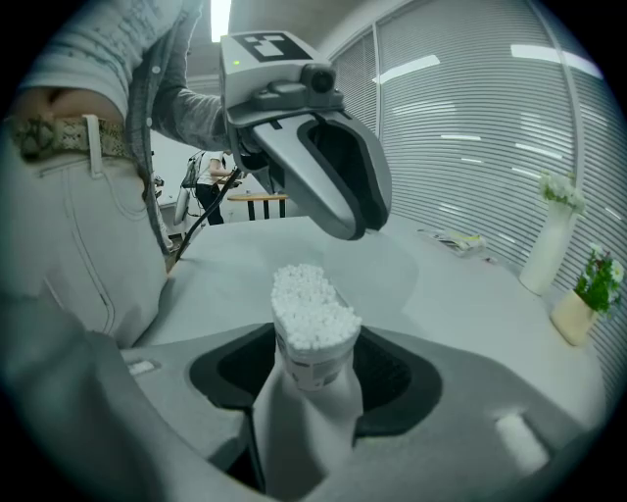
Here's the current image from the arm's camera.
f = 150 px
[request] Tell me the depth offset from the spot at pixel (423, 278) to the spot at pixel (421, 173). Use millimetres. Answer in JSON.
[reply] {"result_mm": 461}
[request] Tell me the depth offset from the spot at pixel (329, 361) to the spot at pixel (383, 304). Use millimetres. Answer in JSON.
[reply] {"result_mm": 101}
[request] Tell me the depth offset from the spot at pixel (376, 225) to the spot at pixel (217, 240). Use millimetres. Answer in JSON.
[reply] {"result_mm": 267}
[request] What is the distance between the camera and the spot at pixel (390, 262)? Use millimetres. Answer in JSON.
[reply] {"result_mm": 290}
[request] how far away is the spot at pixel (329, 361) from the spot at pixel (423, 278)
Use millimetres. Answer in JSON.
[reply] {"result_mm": 244}
